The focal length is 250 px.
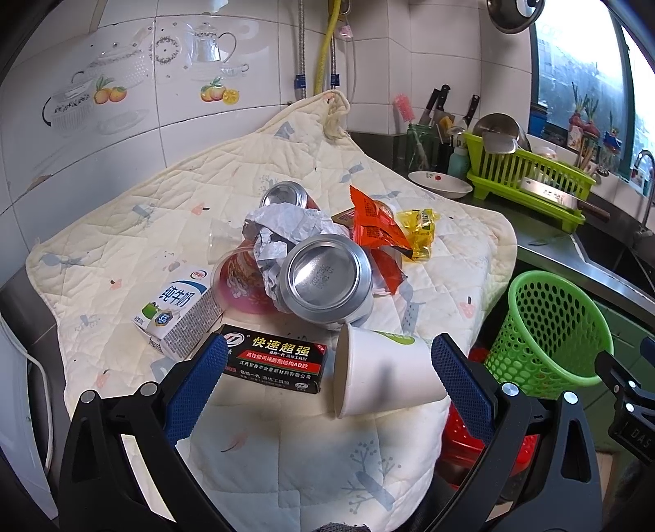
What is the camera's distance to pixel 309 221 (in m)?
0.214

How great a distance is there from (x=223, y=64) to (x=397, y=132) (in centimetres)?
60.1

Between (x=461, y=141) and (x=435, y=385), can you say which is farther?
(x=461, y=141)

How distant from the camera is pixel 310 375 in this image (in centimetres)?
19.1

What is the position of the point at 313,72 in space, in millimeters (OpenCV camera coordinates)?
(-44, -545, 565)

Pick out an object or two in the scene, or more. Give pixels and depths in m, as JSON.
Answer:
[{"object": "orange wrapper", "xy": [377, 225], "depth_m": 0.262}, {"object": "black glue box", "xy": [274, 358], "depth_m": 0.205}, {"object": "yellow wrapper", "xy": [422, 225], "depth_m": 0.335}, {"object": "silver can", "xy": [328, 278], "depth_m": 0.168}, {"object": "quilted cloth", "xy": [287, 450], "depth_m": 0.155}, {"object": "white paper cup", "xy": [385, 375], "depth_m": 0.154}]

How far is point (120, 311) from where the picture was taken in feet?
0.866

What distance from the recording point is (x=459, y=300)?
0.289m

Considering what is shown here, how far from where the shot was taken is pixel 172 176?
378 millimetres

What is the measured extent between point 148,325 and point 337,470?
8.43 inches

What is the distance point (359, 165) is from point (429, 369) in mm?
542

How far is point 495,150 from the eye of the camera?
47.8 cm

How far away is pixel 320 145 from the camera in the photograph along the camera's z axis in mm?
559

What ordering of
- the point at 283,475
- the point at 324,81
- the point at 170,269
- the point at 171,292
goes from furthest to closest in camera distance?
1. the point at 324,81
2. the point at 170,269
3. the point at 171,292
4. the point at 283,475

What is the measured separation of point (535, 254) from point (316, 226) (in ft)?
1.562

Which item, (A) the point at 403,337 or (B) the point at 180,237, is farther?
(B) the point at 180,237

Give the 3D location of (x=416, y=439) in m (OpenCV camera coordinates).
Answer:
(0.070, 0.141, 0.160)

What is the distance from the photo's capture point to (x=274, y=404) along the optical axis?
18.9 centimetres
